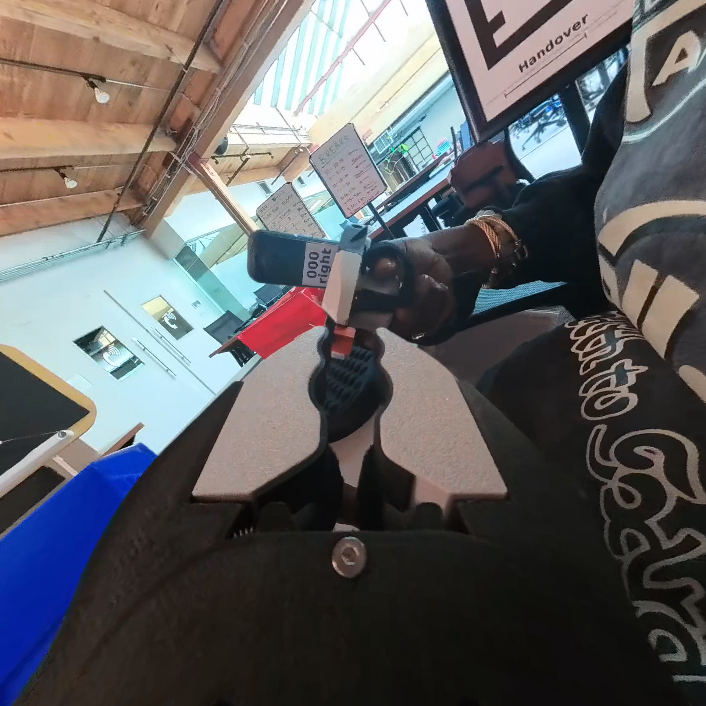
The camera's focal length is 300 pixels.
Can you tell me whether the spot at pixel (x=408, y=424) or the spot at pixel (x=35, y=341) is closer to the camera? The spot at pixel (x=408, y=424) is closer to the camera.
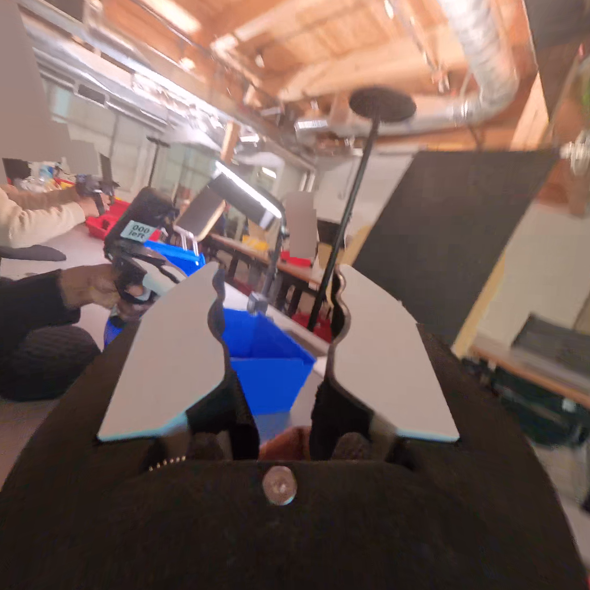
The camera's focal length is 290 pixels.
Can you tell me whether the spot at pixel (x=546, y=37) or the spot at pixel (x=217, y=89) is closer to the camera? The spot at pixel (x=546, y=37) is closer to the camera.
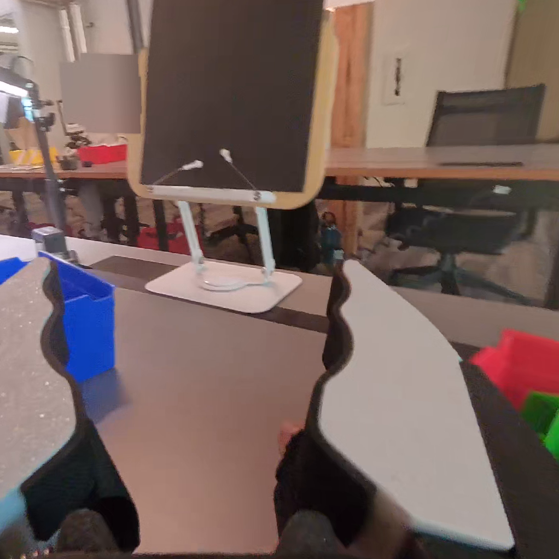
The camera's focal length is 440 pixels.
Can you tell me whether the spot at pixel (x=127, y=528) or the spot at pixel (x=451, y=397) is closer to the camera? The spot at pixel (x=451, y=397) is closer to the camera.
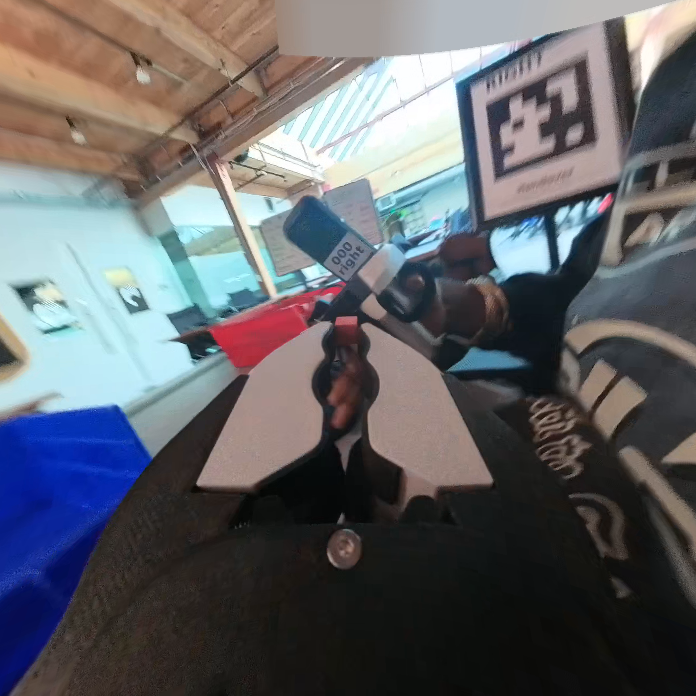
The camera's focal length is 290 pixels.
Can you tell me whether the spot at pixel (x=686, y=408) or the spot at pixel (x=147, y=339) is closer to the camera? The spot at pixel (x=686, y=408) is closer to the camera.
